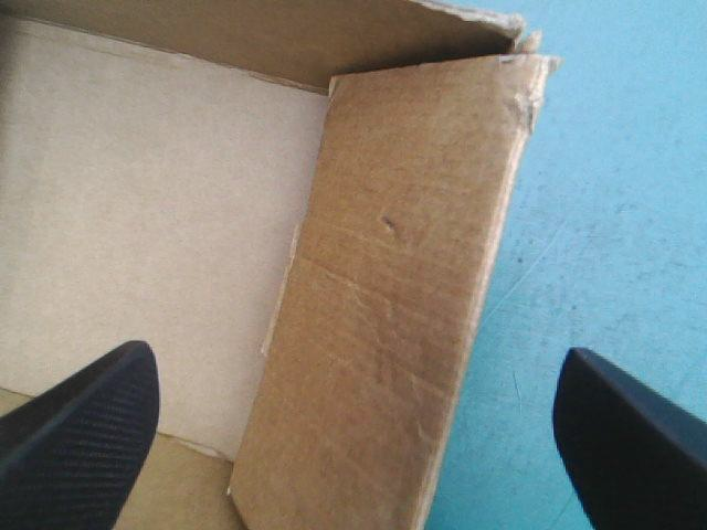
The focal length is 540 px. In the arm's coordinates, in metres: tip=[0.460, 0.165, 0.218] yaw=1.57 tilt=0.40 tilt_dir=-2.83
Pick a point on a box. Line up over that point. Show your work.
Box: at (170, 129)
Where the gripper would land: (389, 315)
Error right in the picture ≈ -0.103 m
Error up in the picture ≈ 0.083 m
Picture right, in the arm's axes = (cos(yaw), sin(yaw)) = (cos(1.57), sin(1.57)) = (0.001, 1.000)
Picture up, in the arm's axes = (-sin(yaw), cos(yaw)) = (-1.000, 0.001)
Move = error right × picture right + error up × picture up = -0.103 × (0.001, 1.000) + 0.083 × (-1.000, 0.001) = (-0.083, -0.103) m
Target = tip + move = (0.460, 0.165) + (-0.083, -0.103) = (0.377, 0.062) m
Length of the move = √((-0.083)² + (-0.103)²) = 0.132 m
Lined up before the move (within 0.02 m)? 0.132 ≥ 0.02, so no
